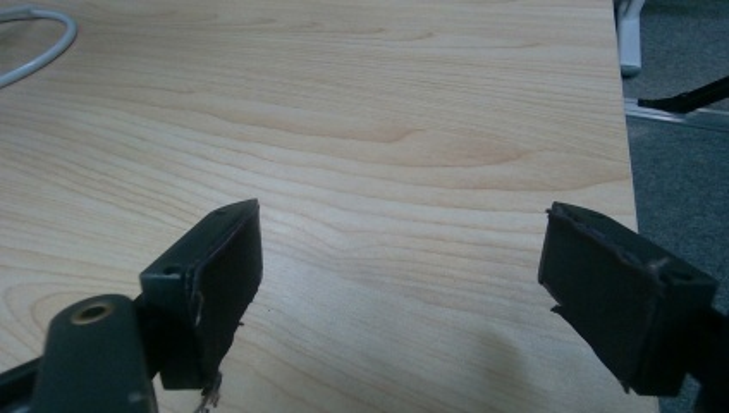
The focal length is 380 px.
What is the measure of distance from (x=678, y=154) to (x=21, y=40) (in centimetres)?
127.5

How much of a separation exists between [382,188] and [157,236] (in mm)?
94

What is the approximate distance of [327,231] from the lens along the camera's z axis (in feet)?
0.478

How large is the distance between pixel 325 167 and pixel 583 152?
4.48 inches

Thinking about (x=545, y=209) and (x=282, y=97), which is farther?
(x=282, y=97)

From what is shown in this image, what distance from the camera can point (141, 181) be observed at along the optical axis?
172 millimetres

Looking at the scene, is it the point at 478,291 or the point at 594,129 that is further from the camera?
the point at 594,129

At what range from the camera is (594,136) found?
0.553ft

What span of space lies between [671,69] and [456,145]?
145.5 cm

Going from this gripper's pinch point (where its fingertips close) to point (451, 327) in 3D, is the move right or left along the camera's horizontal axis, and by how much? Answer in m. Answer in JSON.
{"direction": "right", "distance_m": 0.019}

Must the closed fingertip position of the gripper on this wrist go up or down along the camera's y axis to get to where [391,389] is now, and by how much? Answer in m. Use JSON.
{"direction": "down", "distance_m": 0.046}

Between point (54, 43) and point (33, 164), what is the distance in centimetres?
14.7

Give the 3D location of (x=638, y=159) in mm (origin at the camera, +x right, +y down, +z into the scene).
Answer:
(715, -122, 965)

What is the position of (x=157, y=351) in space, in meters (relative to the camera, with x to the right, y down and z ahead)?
(-0.037, 0.026, 0.066)

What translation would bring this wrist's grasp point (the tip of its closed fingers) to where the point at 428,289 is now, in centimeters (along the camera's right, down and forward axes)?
(1.3, 2.2, 1.4)

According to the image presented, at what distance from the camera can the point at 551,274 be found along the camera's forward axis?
0.093 m

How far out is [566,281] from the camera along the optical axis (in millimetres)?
87

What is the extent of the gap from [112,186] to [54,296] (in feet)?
0.181

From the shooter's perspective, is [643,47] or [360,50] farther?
[643,47]

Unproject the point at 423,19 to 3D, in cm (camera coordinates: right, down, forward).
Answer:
(4.1, -12.7, 25.5)

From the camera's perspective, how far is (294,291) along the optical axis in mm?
130

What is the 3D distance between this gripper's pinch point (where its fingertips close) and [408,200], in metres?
0.042

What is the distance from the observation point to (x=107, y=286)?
0.449ft

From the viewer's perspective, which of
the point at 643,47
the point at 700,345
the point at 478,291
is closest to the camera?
the point at 700,345

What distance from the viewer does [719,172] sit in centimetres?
91.4

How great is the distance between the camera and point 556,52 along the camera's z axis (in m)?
0.216

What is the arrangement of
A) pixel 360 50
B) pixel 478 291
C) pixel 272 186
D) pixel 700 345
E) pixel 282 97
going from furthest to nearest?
pixel 360 50 → pixel 282 97 → pixel 272 186 → pixel 478 291 → pixel 700 345
